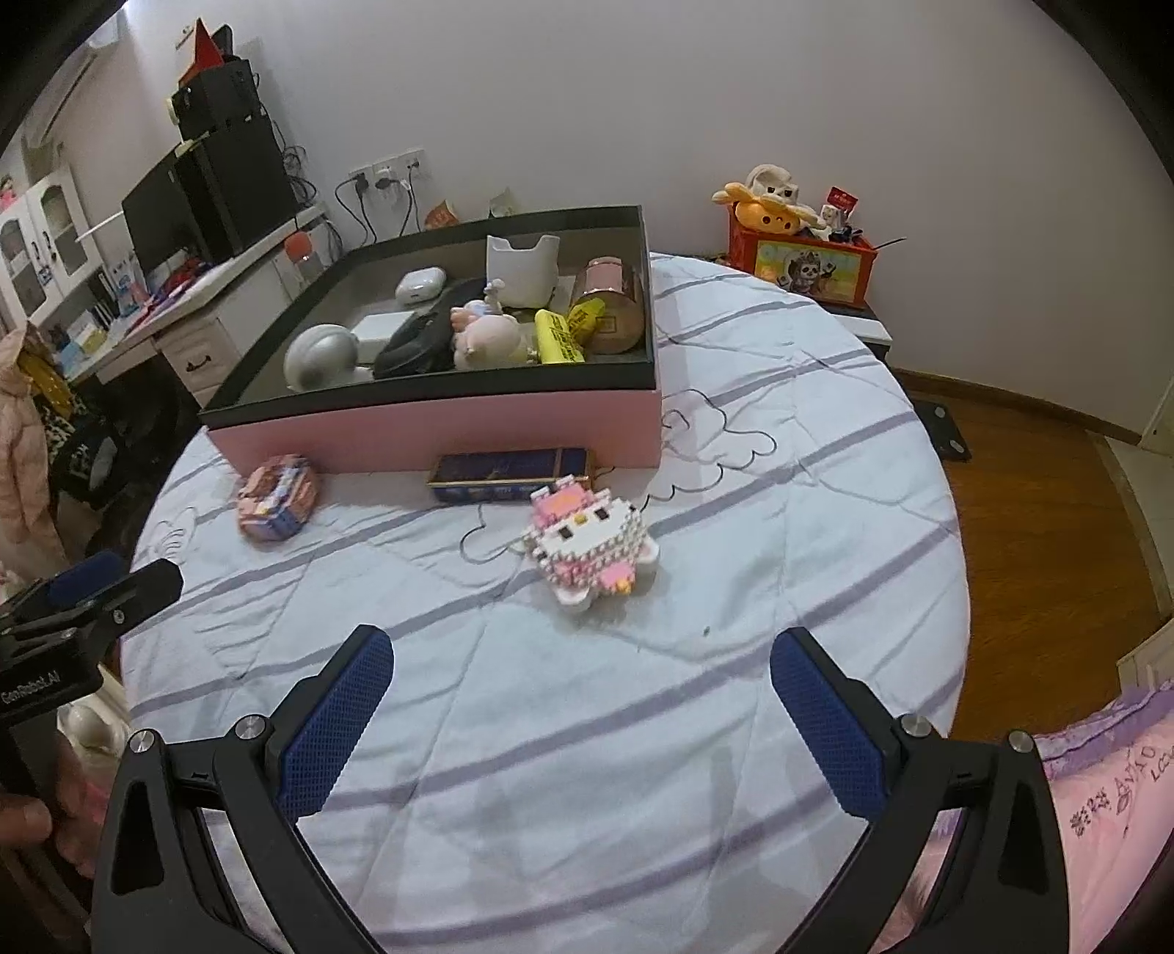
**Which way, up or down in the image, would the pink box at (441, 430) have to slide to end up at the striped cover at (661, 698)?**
down

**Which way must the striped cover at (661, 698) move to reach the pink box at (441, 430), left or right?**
left

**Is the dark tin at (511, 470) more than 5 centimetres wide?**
no

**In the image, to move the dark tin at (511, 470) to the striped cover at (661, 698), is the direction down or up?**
down

